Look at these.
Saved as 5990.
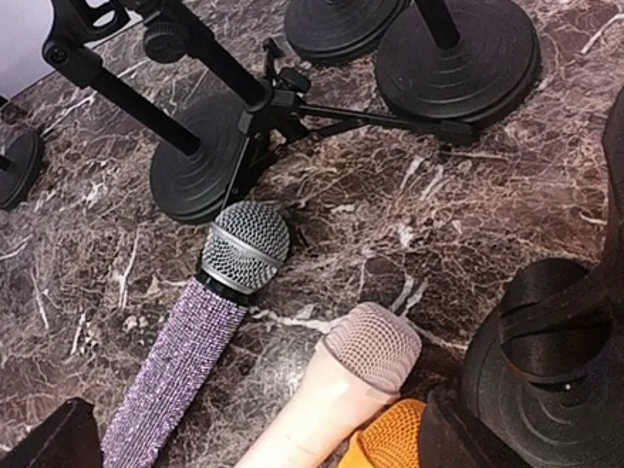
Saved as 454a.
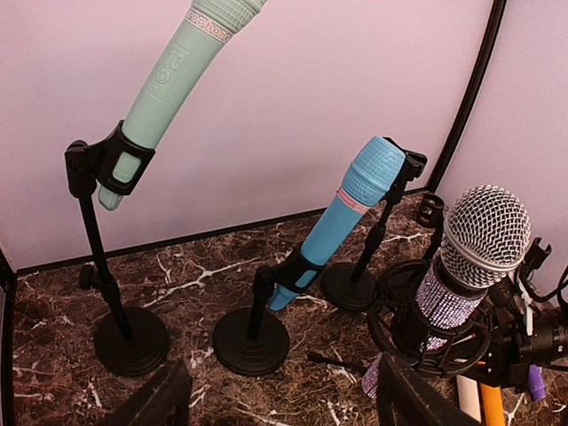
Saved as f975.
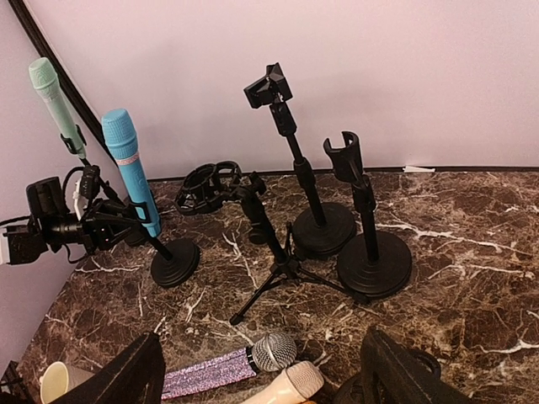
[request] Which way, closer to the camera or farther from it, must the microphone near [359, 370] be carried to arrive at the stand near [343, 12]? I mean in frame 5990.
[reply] Farther.
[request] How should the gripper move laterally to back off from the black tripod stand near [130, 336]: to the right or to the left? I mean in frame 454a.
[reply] Right.
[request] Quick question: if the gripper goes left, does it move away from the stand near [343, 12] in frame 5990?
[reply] Yes.
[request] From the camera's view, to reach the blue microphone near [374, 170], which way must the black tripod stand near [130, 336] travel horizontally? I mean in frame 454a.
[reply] Right.
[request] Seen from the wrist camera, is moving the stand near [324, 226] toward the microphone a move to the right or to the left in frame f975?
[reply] Left.
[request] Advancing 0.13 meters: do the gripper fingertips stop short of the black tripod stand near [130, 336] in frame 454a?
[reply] Yes.
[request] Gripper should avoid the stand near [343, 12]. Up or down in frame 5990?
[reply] Down.
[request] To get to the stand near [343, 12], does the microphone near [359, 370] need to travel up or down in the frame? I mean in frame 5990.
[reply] Up.
